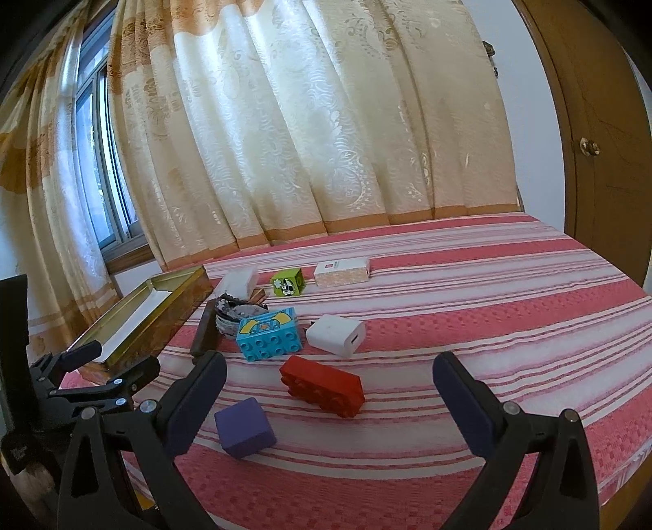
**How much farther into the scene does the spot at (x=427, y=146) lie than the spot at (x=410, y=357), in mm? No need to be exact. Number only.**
265

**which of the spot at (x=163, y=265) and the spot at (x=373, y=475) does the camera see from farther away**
spot at (x=163, y=265)

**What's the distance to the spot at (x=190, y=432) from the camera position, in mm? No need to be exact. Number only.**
65

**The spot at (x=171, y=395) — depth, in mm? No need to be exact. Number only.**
67

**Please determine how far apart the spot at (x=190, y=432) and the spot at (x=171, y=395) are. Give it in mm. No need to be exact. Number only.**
14

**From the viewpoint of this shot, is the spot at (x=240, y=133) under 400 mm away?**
no

